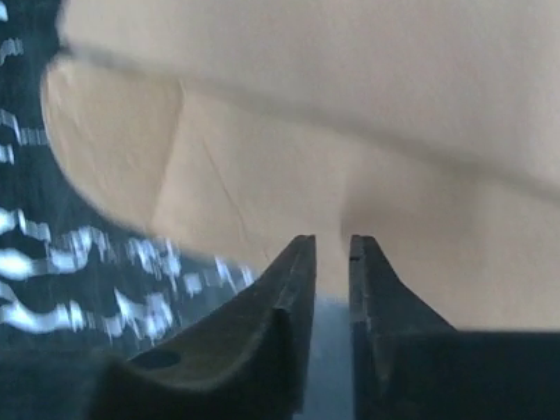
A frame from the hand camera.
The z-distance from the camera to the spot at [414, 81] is 11 centimeters.
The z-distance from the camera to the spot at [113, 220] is 20 centimeters.
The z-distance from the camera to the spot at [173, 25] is 12 centimeters.
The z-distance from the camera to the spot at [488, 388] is 3 centimeters.
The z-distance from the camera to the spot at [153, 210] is 19 centimeters.
